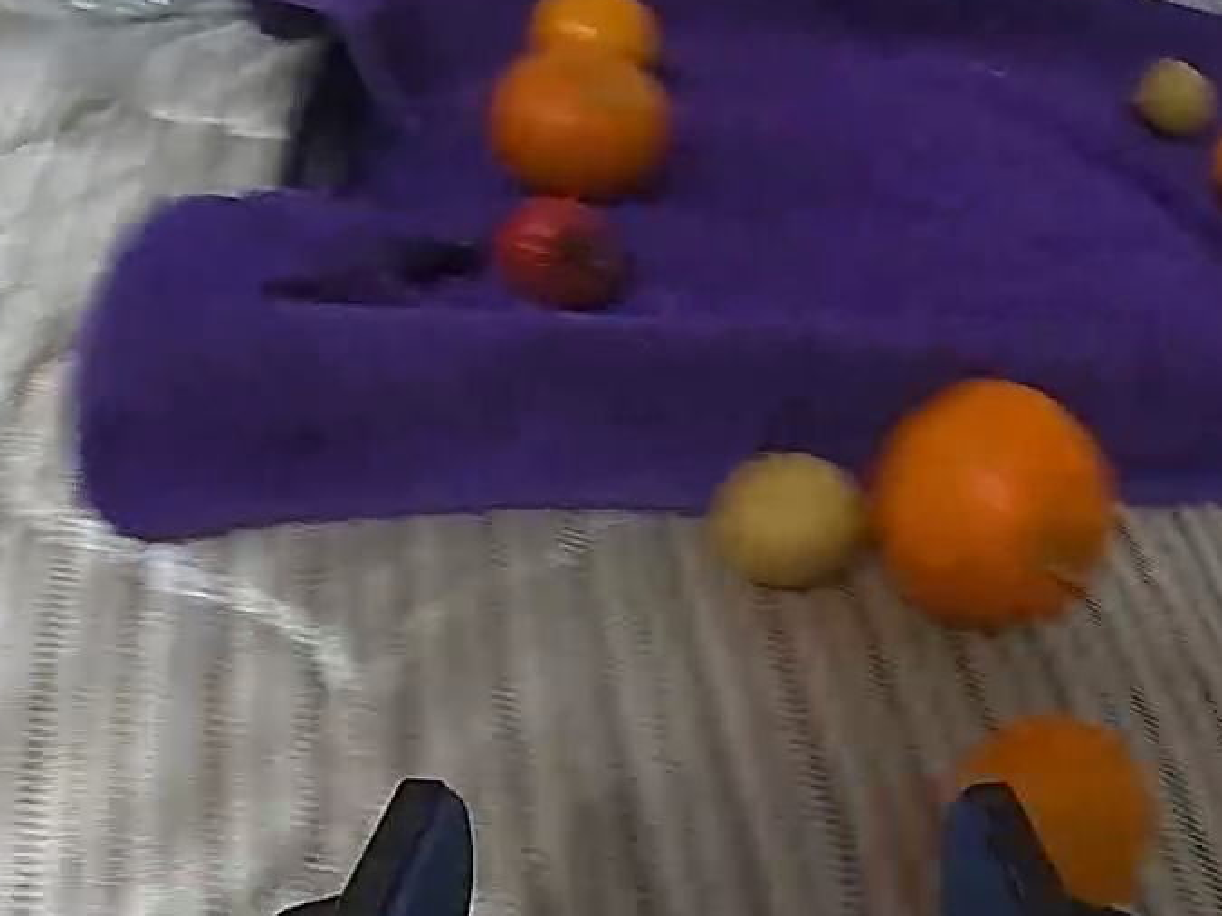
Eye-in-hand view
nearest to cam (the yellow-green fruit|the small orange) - The small orange
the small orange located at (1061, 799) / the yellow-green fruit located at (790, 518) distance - 6 centimetres
